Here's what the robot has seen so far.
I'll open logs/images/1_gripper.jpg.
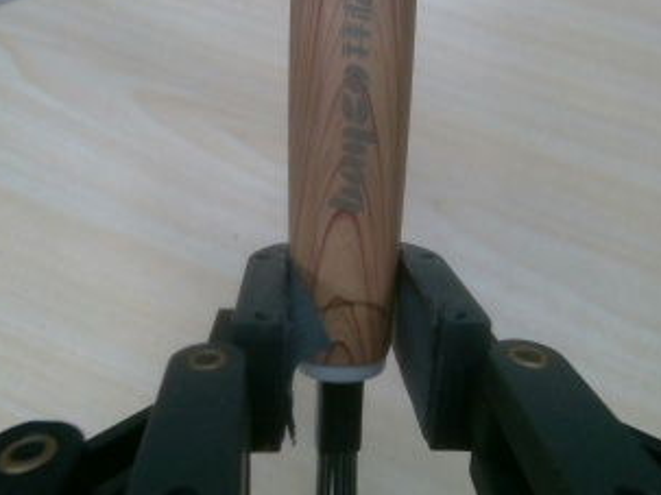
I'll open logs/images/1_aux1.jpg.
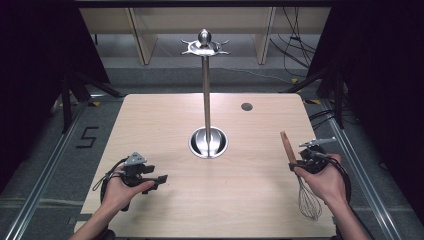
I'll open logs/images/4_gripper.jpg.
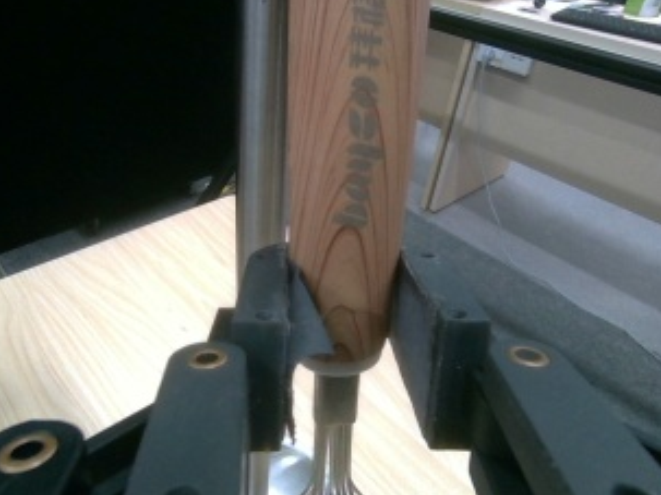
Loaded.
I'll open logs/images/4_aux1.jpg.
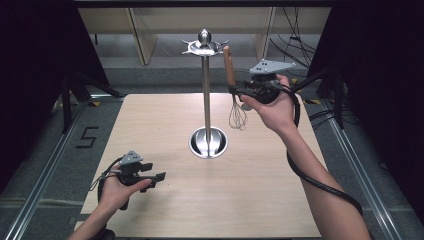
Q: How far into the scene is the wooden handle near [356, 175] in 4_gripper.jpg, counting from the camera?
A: about 88 millimeters
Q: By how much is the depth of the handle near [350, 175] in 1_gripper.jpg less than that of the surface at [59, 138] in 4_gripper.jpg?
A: 793 millimeters
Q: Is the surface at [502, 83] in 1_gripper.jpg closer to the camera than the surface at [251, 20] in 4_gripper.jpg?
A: no
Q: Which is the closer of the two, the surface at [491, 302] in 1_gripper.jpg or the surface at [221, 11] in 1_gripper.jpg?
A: the surface at [491, 302] in 1_gripper.jpg
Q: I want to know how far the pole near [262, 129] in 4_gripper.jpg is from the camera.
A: about 148 millimeters
